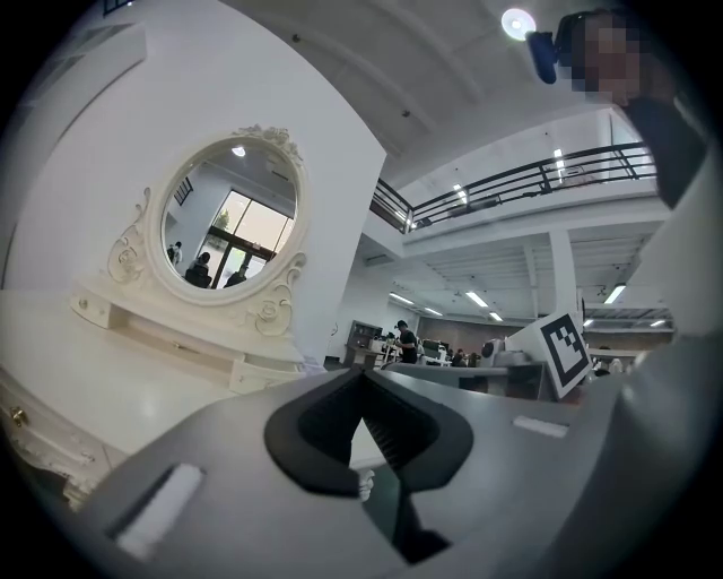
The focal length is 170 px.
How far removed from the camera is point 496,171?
2677 mm

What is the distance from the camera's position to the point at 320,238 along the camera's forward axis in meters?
0.66

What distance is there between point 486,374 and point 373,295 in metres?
4.01

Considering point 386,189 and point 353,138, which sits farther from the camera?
point 386,189

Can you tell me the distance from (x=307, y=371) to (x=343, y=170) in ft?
2.83

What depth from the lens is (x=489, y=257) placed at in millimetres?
2622

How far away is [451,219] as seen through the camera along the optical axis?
2.48 metres

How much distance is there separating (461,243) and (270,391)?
2.84 meters

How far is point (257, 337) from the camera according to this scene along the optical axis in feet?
1.61

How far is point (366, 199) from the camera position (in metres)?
0.82

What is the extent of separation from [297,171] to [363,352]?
362.6 cm

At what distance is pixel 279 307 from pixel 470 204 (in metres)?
3.28

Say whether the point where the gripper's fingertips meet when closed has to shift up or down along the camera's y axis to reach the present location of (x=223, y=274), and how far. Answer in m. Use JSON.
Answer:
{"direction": "up", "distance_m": 0.097}

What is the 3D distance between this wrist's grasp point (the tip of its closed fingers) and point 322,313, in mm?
584

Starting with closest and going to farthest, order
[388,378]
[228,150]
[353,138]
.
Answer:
[388,378] → [228,150] → [353,138]

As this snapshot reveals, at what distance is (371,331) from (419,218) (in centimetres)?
282.4

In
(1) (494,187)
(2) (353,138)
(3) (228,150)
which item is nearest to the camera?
(3) (228,150)

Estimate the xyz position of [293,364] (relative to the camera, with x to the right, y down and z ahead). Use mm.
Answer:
(-195, 222, 446)

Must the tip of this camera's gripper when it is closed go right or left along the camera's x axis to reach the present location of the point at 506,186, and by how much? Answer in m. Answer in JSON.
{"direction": "right", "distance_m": 2.472}

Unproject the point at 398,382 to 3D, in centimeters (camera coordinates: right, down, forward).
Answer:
(2.0, 5.3, 8.6)

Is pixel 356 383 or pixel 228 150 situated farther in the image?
pixel 228 150

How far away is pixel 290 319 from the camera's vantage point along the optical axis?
556 mm

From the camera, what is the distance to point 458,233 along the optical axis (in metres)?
2.41

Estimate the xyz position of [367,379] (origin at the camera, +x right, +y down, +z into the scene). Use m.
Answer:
(0.004, 0.056, 0.096)

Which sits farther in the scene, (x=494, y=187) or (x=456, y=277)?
(x=456, y=277)

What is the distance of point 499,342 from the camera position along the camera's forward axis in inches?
5.70

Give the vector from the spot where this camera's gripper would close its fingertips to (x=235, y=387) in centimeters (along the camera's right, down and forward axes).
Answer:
(-28.7, 16.9, 18.6)
